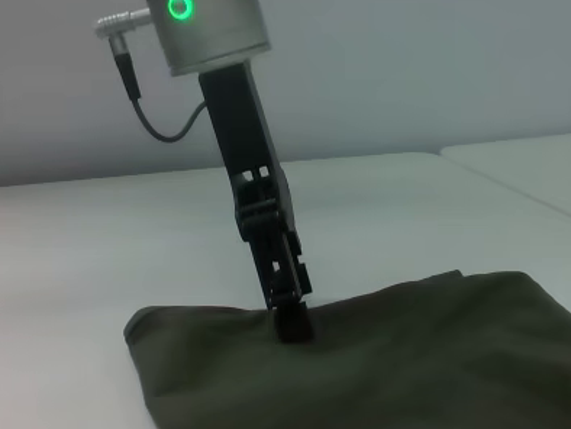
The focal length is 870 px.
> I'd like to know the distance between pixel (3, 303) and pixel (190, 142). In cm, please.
32.1
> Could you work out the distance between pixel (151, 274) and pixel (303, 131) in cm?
31.9
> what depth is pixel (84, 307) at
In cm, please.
55.2
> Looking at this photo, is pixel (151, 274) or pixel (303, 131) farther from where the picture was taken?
pixel (303, 131)
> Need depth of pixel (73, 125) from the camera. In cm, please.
80.7
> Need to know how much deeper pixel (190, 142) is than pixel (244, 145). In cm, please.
37.7
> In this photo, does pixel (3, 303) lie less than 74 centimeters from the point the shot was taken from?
yes
